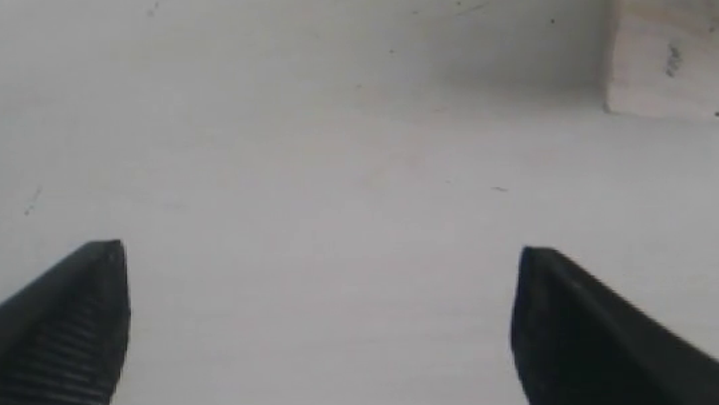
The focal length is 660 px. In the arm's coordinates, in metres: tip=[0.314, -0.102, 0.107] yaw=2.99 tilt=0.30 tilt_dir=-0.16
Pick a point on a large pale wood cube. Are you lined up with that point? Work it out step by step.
Large pale wood cube: pixel (680, 16)
Where the gripper would land: (432, 87)
Offset right in the image ≈ 0.066 m
Offset up in the image ≈ 0.037 m
Image right, in the arm's axes = (cos(yaw), sin(yaw)) = (cos(2.99), sin(2.99)) = (-0.989, 0.151)
Image up, in the arm's axes = (-sin(yaw), cos(yaw)) = (-0.151, -0.989)
Move = offset right × image right + offset up × image up = 0.066 × (-0.989, 0.151) + 0.037 × (-0.151, -0.989) = (-0.071, -0.027) m
Target = tip + move = (0.314, -0.102) + (-0.071, -0.027) = (0.243, -0.129) m
Length of the move = √((-0.071)² + (-0.027)²) = 0.076 m
Lined up (within 0.02 m)? 0.076 ≥ 0.02, so no
